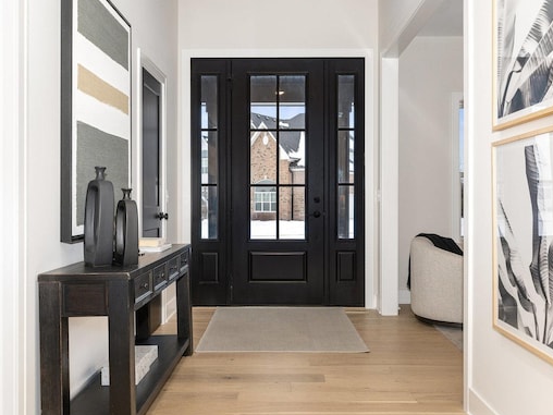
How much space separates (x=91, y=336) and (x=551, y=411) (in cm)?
214

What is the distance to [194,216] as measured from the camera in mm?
5277

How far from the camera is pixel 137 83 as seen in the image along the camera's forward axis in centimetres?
366

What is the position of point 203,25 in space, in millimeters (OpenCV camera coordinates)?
(-715, -1771, 5256)

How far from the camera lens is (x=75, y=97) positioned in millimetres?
2501

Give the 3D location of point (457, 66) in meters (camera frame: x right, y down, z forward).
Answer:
(1.87, -1.45, 5.56)

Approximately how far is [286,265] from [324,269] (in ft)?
1.23

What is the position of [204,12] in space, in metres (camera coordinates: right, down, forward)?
(-0.70, -1.90, 5.25)

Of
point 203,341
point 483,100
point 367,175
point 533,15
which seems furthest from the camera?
point 367,175

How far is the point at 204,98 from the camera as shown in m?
5.29

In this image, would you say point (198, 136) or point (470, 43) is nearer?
point (470, 43)

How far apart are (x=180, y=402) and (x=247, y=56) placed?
136 inches

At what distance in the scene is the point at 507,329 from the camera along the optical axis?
2.17 m

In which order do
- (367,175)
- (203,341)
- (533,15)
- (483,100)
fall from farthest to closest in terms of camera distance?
(367,175) > (203,341) > (483,100) > (533,15)

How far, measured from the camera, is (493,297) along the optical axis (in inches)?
91.2

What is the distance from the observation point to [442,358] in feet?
11.8

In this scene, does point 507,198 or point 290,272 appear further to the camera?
point 290,272

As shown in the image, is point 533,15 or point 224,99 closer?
point 533,15

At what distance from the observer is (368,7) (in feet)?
17.1

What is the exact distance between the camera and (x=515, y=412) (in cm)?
216

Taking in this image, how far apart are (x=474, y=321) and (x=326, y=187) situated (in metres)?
2.76

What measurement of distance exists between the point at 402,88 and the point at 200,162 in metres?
2.19

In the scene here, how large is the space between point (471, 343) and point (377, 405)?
0.58 metres
